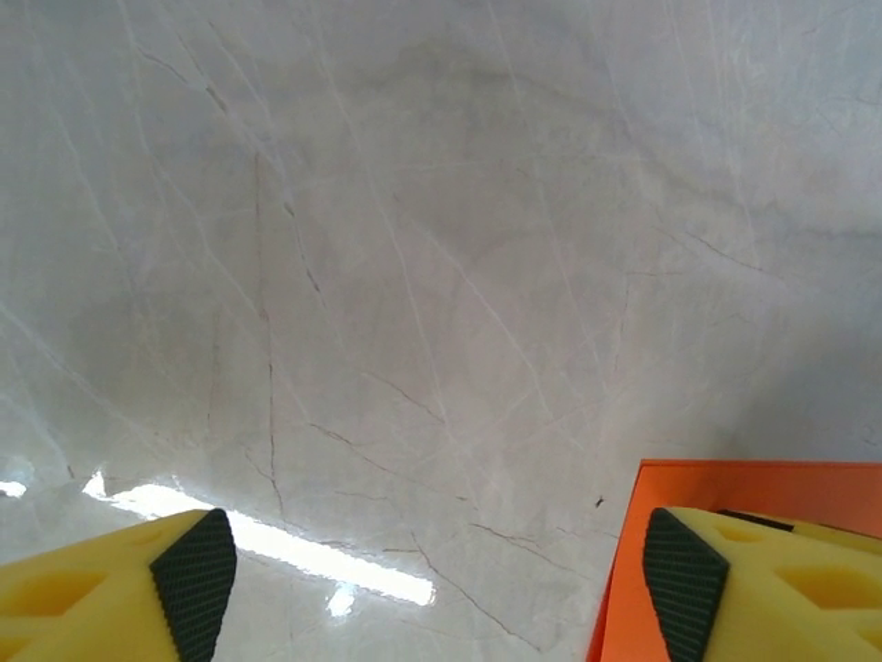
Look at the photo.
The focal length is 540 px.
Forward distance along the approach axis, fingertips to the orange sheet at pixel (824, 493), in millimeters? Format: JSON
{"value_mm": 78}
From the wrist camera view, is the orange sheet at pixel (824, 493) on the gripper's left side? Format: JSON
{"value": false}
